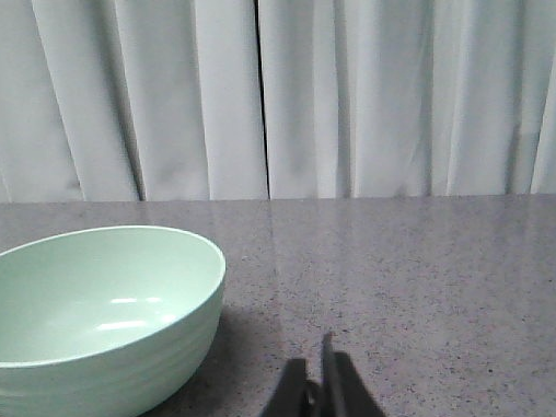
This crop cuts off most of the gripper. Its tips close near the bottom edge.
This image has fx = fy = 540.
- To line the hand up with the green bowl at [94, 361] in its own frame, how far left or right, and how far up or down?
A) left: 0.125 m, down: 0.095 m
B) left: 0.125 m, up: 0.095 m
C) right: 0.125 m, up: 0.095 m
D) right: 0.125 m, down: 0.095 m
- A
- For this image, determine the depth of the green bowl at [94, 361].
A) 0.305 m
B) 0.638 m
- A
